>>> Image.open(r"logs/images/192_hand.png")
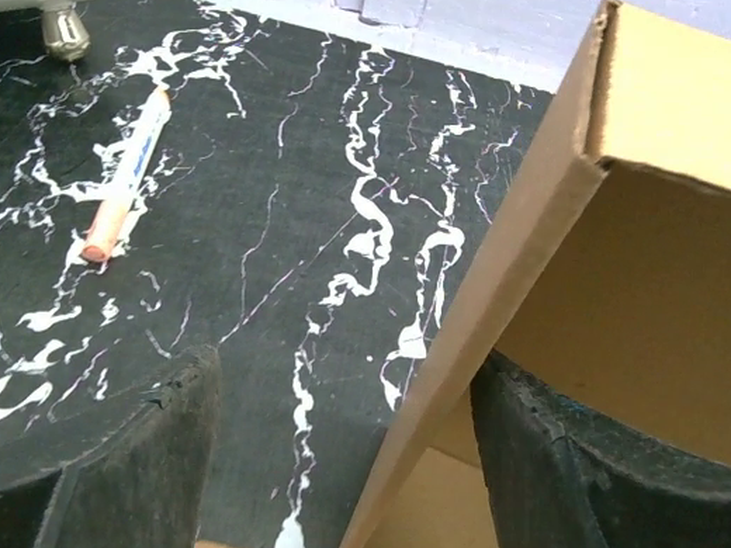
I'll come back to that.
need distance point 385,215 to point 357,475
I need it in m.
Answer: It comes to 0.15m.
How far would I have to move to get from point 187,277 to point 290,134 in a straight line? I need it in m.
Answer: Looks like 0.12m.
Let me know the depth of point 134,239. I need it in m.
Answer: About 0.28m.
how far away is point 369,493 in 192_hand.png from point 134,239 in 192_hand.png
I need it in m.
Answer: Roughly 0.17m.
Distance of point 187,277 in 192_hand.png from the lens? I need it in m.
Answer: Approximately 0.28m.
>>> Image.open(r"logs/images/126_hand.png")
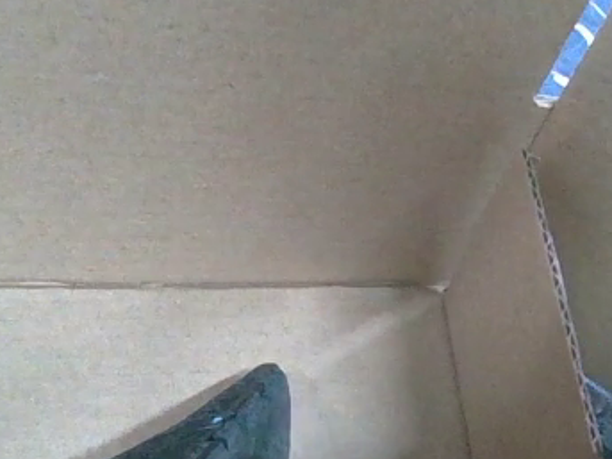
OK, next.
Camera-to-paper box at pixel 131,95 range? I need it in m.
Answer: It's about 0.12m away.
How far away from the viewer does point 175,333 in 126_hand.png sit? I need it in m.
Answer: It's 0.15m away.
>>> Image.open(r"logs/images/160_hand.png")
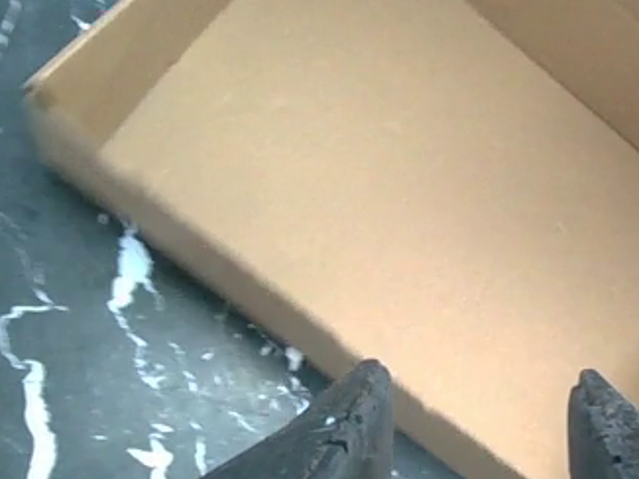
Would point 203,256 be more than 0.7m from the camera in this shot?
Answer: No
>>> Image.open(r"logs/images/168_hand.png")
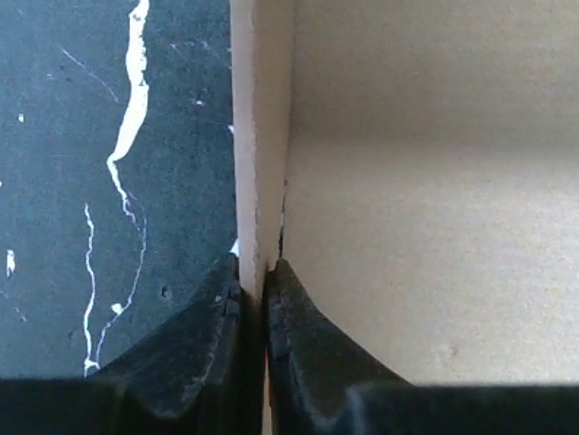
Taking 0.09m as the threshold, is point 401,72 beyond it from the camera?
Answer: Yes
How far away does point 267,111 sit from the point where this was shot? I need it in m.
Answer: Depth: 0.14m.
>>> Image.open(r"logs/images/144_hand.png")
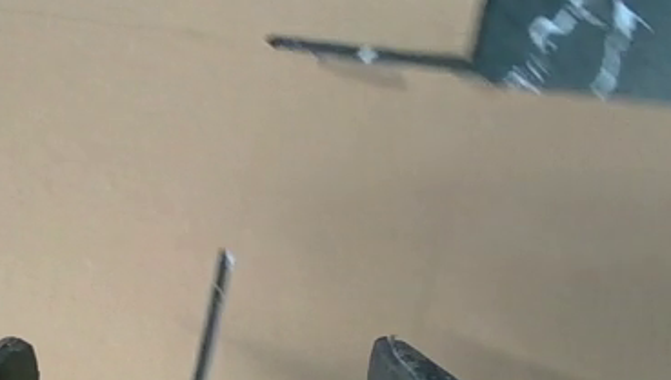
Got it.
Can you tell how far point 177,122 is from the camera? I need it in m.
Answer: It's about 0.24m away.
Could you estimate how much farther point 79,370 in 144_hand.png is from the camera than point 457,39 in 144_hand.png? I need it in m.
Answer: About 0.05m.
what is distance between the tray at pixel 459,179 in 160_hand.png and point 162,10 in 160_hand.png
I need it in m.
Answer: Straight line: 0.13m.
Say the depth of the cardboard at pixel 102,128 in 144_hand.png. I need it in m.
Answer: 0.25m or so.
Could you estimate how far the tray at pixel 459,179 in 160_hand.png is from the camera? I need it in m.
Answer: About 0.37m.
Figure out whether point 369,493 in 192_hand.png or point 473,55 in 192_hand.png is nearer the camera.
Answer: Point 369,493 in 192_hand.png is closest.
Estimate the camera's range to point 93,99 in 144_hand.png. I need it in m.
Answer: That's 0.26m.
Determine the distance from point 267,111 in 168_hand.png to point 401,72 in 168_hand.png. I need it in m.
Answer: That's roughly 0.04m.
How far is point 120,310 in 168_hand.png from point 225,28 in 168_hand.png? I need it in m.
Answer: ~0.09m
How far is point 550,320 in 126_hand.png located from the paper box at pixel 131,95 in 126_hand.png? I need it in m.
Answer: My estimate is 0.07m.
